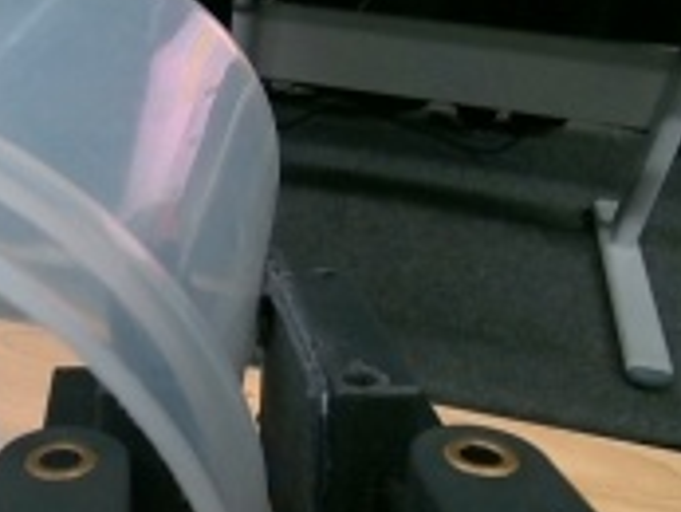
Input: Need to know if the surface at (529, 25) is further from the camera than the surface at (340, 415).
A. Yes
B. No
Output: A.
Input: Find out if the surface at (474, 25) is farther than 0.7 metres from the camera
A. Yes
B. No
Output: A.
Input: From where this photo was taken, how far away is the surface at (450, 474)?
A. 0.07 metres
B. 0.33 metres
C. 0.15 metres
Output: A.
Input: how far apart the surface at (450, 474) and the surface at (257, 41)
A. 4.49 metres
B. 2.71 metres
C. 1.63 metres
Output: C.
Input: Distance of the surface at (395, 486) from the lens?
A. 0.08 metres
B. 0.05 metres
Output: A.
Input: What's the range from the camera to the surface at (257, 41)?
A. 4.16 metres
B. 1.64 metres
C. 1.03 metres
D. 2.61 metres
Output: B.
